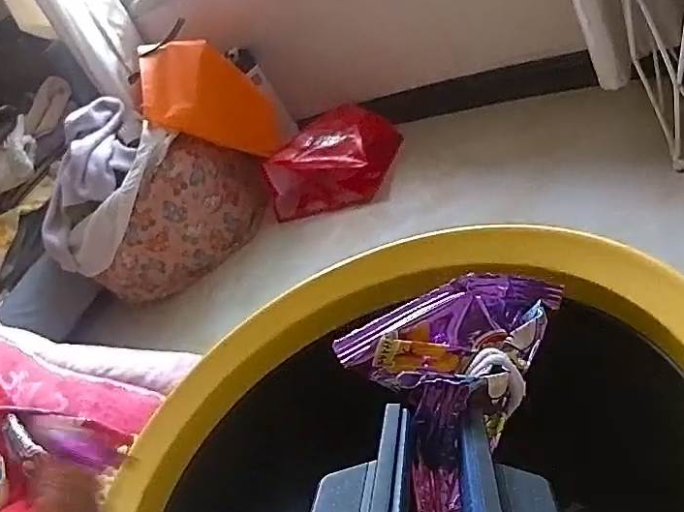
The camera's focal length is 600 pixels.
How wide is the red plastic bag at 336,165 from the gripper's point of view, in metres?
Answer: approximately 0.36 m
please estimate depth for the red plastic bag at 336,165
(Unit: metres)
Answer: approximately 1.39 m
